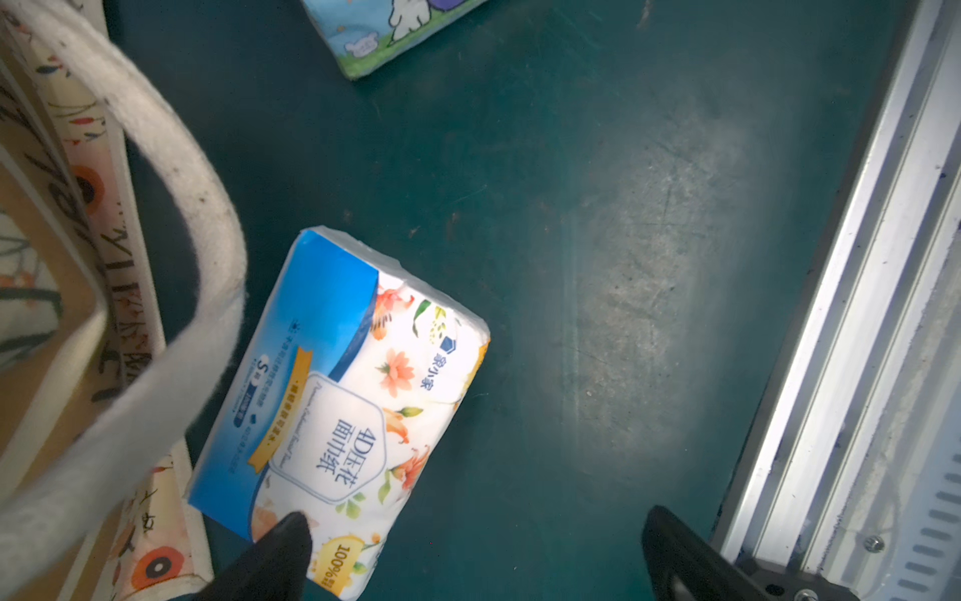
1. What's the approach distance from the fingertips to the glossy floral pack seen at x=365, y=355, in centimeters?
4.5
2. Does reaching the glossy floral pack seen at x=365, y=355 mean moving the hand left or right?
left
